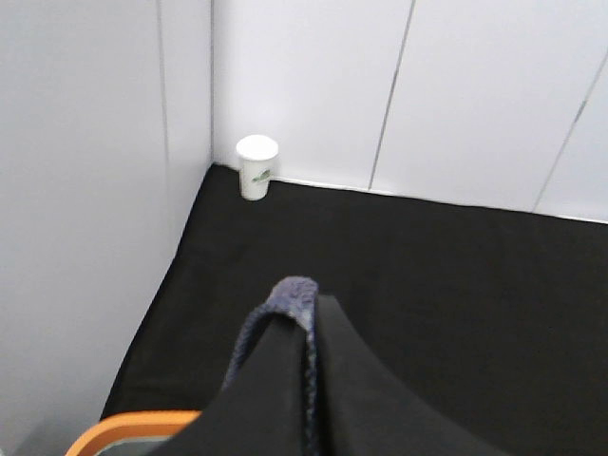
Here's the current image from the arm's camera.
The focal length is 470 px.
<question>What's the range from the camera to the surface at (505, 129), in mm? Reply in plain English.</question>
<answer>It's roughly 1036 mm from the lens.</answer>
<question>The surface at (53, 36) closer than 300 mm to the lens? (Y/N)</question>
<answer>N.</answer>
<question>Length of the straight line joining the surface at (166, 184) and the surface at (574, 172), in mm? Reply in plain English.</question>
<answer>It comes to 893 mm.</answer>
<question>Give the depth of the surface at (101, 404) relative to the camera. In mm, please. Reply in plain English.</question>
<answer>It's roughly 617 mm from the lens.</answer>
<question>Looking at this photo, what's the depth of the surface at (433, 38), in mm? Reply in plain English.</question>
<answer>Estimated at 950 mm.</answer>
